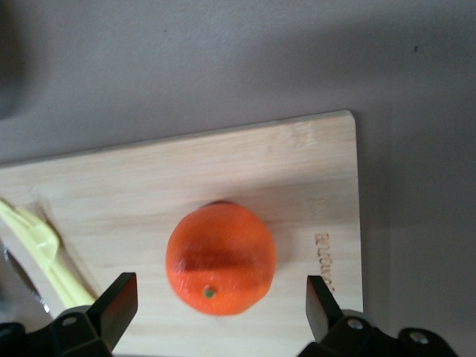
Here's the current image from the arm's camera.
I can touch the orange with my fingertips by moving 0.1 cm to the left, 1.5 cm up and 1.2 cm forward.
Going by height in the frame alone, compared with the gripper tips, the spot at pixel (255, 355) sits lower.
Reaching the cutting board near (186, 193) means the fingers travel 3.1 cm to the left, 4.8 cm up and 5.8 cm forward.
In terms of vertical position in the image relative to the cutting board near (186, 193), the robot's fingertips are further down.
